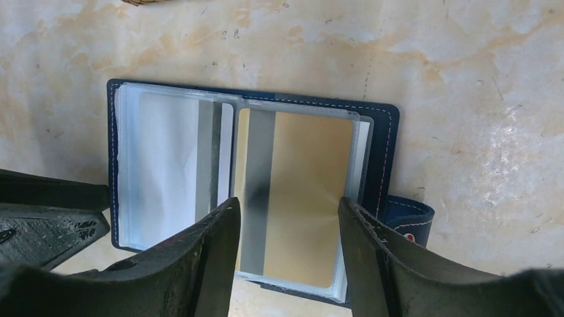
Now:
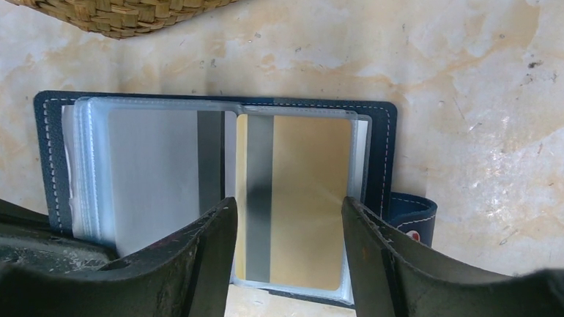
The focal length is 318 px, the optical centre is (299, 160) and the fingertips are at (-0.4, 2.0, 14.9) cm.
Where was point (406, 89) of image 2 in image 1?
[442, 67]
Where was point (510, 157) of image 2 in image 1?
[550, 141]
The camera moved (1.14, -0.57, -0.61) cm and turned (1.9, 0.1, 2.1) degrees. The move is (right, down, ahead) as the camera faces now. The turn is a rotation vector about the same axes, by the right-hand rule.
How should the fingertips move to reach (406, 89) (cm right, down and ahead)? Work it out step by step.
In image 1: (442, 67)
Lens distortion: small
Without the rotation = (442, 67) rotated by (-1.9, -0.1, -2.1) degrees = (437, 73)
Disparity in x = 437 - 406 = 31 px
Pixels from centre = 437 - 299 = 138 px
Depth = (focal length · move right - pixels from centre · move ahead) / disparity = (318 · 1.14 - 138 · (-0.61)) / 31 = (362.52 - (-84.18)) / 31 = 446.7 / 31 = 14.4 cm
Right of the camera = (x - centre x) · depth / focal length = (406 - 299) · 14.4 / 318 = 4.8 cm
Down from the camera = (y - centre y) · depth / focal length = (89 - 160) · 14.4 / 318 = -3.2 cm
From the fingertips = (right, down, depth) - fingertips = (4.8, -3.2, 14.4) - (-0.4, 2.0, 14.9) = (5.2, -5.2, -0.5) cm
Would the fingertips close on that exact spot? no
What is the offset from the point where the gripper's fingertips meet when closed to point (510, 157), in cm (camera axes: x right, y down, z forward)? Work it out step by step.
In image 1: (550, 141)
Lens distortion: small
Without the rotation = (550, 141) rotated by (-1.9, -0.1, -2.1) degrees = (548, 142)
Disparity in x = 548 - 510 = 38 px
Pixels from centre = 548 - 299 = 249 px
Depth = (focal length · move right - pixels from centre · move ahead) / disparity = (318 · 1.14 - 249 · (-0.61)) / 38 = (362.52 - (-151.89)) / 38 = 514.41 / 38 = 13.5 cm
Right of the camera = (x - centre x) · depth / focal length = (510 - 299) · 13.5 / 318 = 9.0 cm
Down from the camera = (y - centre y) · depth / focal length = (157 - 160) · 13.5 / 318 = -0.1 cm
From the fingertips = (right, down, depth) - fingertips = (9.0, -0.1, 13.5) - (-0.4, 2.0, 14.9) = (9.4, -2.1, -1.4) cm
Would the fingertips close on that exact spot? no
